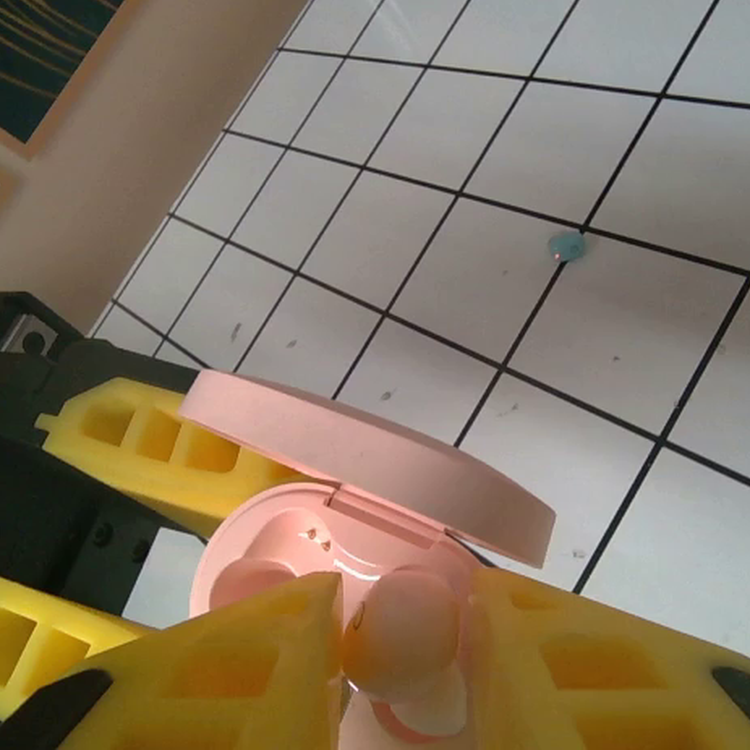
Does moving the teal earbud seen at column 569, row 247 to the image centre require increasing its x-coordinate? No.
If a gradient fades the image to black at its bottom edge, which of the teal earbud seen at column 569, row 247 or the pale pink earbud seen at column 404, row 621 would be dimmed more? The pale pink earbud.
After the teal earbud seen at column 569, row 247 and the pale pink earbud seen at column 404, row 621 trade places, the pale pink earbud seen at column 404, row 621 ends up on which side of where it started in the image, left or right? Right.
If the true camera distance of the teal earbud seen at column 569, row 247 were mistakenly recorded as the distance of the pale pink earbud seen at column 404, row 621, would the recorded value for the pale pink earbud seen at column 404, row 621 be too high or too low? Too high.
